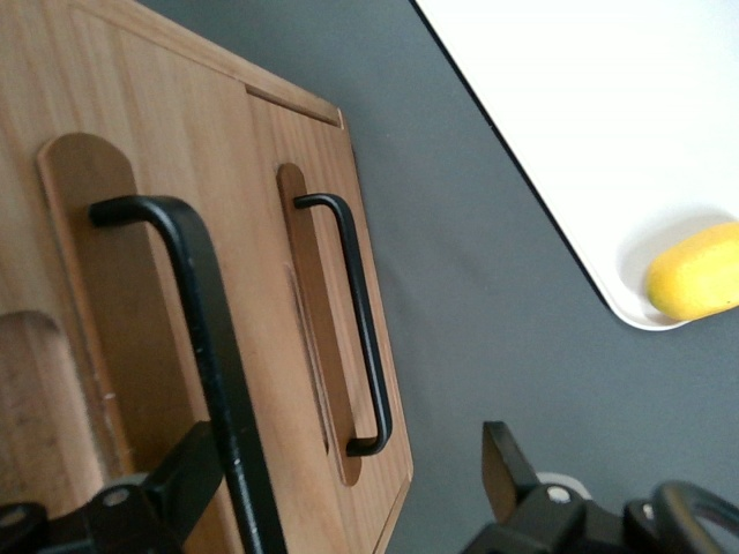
Find the left/right offset of the yellow fruit relative to the tips of the gripper. (in metres)
=> 0.214 metres right
To line the tool tip up with the yellow fruit, do you move up or down in the image?
=> Up
